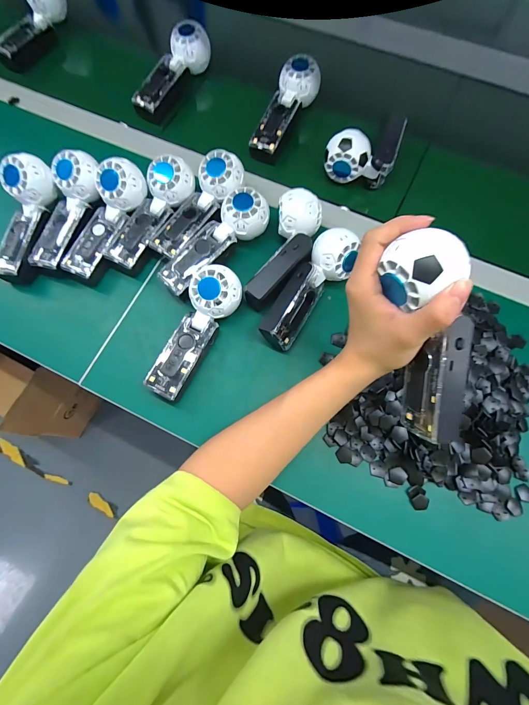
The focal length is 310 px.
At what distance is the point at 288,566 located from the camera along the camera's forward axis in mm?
388

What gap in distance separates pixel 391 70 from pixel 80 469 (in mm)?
1378

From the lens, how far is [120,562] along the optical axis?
0.781 ft

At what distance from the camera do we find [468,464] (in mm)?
351

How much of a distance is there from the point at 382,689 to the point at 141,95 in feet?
2.51

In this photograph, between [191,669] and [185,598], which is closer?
[191,669]

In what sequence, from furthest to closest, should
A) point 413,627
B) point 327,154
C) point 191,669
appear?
point 327,154 → point 413,627 → point 191,669

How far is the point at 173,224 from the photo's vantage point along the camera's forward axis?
0.43 m

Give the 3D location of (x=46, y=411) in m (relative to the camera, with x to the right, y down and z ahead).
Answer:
(-0.597, 0.161, 0.860)

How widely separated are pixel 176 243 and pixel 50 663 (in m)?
0.40

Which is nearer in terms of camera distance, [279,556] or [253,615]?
[253,615]

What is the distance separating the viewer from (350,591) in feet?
1.27

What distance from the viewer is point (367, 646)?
291 millimetres

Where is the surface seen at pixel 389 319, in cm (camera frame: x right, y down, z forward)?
(9.9, -2.6, 24.9)

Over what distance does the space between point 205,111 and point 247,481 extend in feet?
2.11

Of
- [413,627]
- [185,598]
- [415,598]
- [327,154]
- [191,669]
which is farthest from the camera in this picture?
[327,154]

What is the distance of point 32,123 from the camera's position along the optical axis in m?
0.51

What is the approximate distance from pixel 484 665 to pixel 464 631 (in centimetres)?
4.2

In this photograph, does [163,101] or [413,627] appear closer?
[413,627]

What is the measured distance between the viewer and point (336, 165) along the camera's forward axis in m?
0.45

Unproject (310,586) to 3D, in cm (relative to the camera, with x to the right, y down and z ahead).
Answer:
(5.7, 28.9, 38.8)

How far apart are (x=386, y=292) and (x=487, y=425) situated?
220mm

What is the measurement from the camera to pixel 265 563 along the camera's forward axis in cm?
36.5
